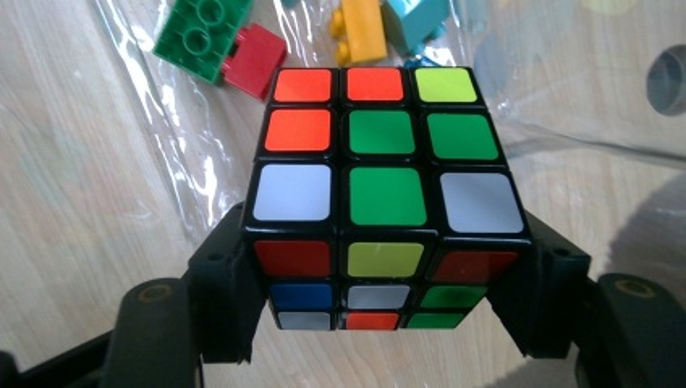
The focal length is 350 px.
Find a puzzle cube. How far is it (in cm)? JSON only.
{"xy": [384, 227], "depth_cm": 7.1}
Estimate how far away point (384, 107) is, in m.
0.09
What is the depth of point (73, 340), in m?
0.22
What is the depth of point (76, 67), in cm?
18.8
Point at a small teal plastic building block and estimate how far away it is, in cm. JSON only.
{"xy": [413, 18], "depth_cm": 18.3}
